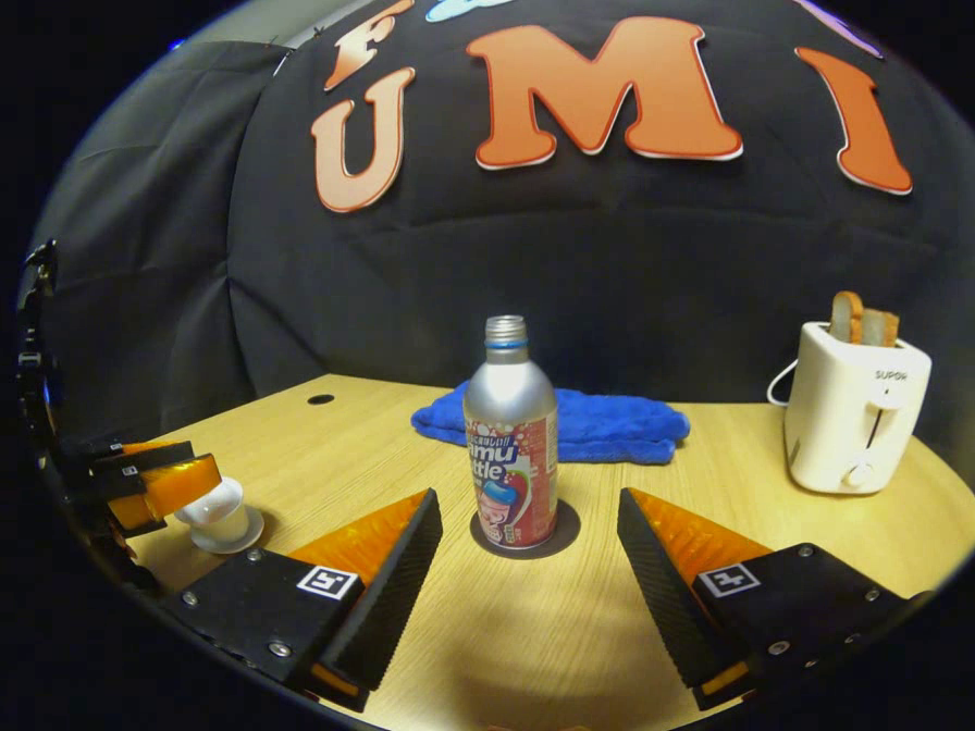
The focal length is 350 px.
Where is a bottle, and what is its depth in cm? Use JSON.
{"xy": [509, 395], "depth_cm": 19.6}
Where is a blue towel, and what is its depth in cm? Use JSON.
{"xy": [612, 428], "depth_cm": 37.6}
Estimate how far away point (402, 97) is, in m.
0.41
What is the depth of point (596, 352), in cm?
49.2
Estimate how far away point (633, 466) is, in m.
0.34
